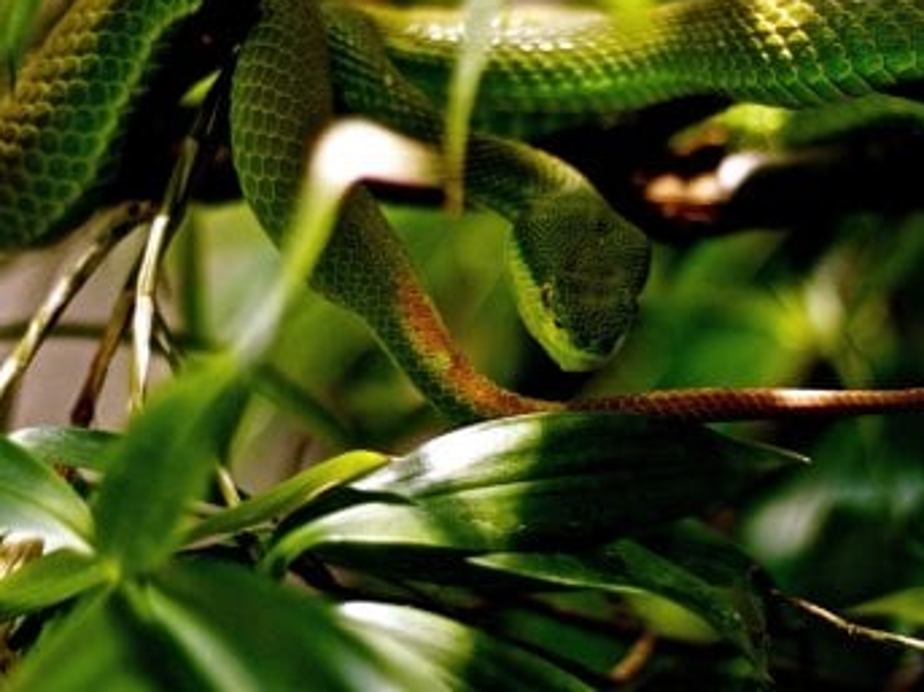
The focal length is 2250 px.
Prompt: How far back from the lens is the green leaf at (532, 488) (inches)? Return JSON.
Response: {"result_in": 16.4}

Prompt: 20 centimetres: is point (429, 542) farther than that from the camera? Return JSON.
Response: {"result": true}

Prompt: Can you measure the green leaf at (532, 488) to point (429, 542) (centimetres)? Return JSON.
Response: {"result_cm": 2.2}

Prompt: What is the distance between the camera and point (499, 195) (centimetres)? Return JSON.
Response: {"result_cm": 61.1}

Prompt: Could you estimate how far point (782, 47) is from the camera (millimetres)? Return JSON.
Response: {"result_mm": 567}

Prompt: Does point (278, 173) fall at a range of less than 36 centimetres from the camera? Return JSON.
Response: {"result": false}

